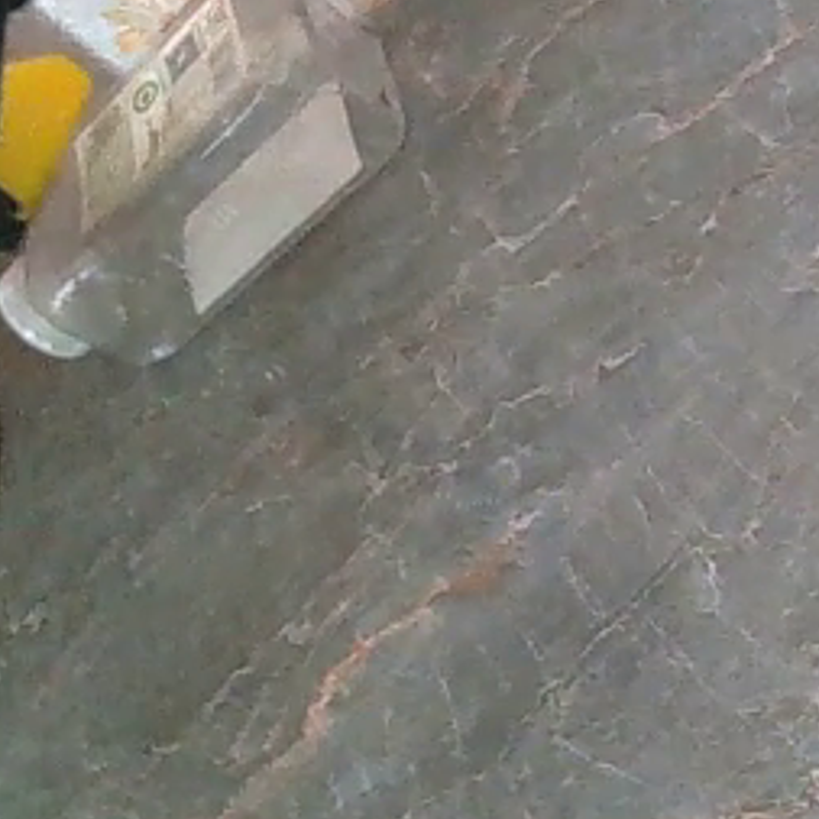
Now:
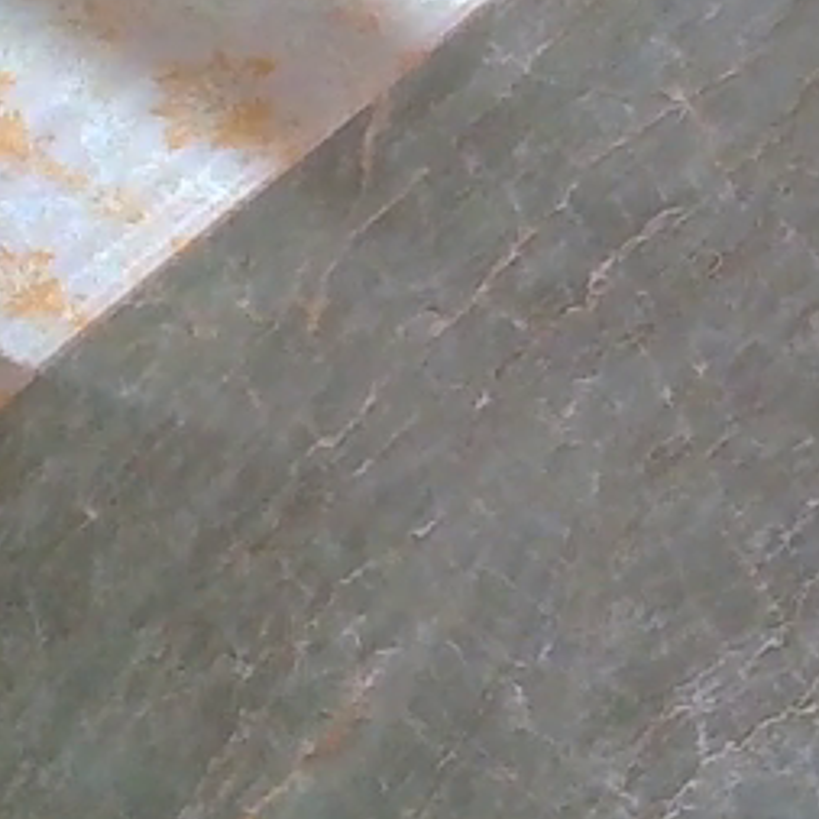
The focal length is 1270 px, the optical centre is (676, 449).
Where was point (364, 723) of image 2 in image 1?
[513, 569]
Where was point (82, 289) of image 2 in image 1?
hidden
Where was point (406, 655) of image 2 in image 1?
[574, 501]
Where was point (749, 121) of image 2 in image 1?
out of view
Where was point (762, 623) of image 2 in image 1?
out of view
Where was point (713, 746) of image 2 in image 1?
out of view
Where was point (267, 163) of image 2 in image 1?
out of view
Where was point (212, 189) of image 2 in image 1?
out of view
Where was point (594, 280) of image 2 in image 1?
out of view
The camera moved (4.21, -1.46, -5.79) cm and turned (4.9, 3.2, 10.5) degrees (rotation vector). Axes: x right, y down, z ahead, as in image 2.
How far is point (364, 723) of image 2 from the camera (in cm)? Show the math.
Match in image 1: (513, 569)
Lens distortion: small
Without the rotation = (513, 569) rotated by (-4.9, -3.2, -10.5) degrees = (473, 716)
Disparity in x = 473 - 364 = 109 px
Pixels from centre = 473 - 676 = -203 px
Depth = (focal length * move right - pixels from centre * move ahead) / disparity = (1270 * 4.21 - (-203) * (-5.79)) / 109 = (5346.7 - 1175.37) / 109 = 4171.33 / 109 = 38.3 cm
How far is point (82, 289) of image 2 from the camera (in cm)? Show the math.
Match in image 1: hidden, so can't triangulate
Estimated depth ~ 56.5 cm
